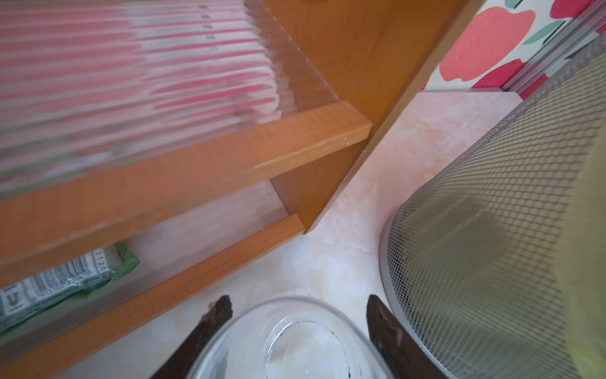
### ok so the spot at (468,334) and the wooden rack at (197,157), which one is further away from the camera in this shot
Looking at the spot at (468,334) and the wooden rack at (197,157), the one further back is the spot at (468,334).

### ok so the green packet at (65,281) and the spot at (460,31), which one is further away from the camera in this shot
Looking at the green packet at (65,281) and the spot at (460,31), the one further back is the green packet at (65,281).

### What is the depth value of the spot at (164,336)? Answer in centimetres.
The z-distance from the camera to the spot at (164,336) is 17.0 centimetres.

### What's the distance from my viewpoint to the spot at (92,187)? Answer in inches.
The estimated depth of the spot at (92,187) from the camera is 2.4 inches.

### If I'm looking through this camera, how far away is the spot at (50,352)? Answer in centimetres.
The depth of the spot at (50,352) is 13.7 centimetres.

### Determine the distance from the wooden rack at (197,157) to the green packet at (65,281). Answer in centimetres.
The segment joining the wooden rack at (197,157) and the green packet at (65,281) has a length of 15.6 centimetres.

